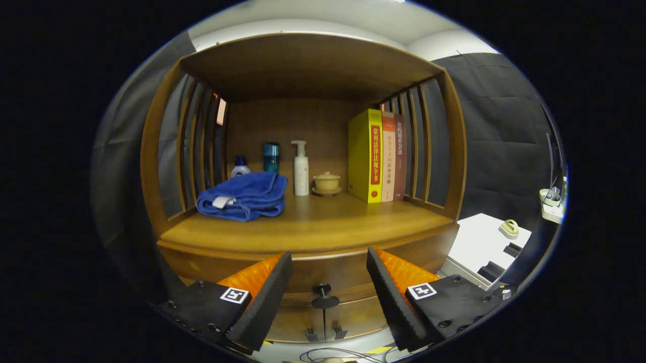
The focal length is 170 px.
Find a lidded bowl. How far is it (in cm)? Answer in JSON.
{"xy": [327, 182], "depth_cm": 52.4}
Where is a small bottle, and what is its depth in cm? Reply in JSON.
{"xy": [240, 166], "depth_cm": 48.1}
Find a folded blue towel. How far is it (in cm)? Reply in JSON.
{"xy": [242, 195], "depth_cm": 30.8}
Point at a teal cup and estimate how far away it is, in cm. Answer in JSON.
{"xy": [271, 156], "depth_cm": 50.2}
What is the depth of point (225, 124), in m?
0.464
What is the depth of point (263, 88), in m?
0.409
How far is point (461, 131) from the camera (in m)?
0.241
